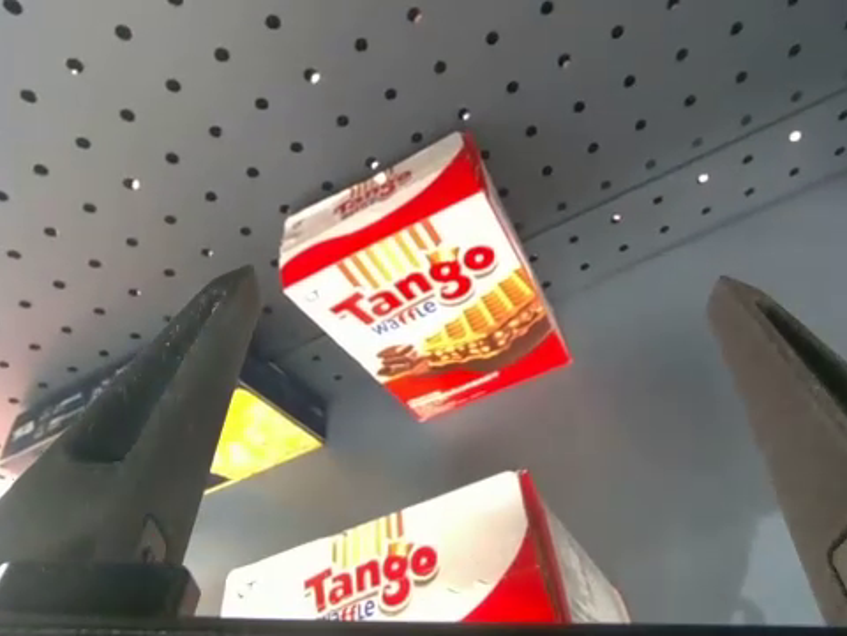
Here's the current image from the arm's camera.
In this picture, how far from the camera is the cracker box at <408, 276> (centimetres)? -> About 26.1 cm from the camera.
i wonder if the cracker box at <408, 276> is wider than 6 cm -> yep
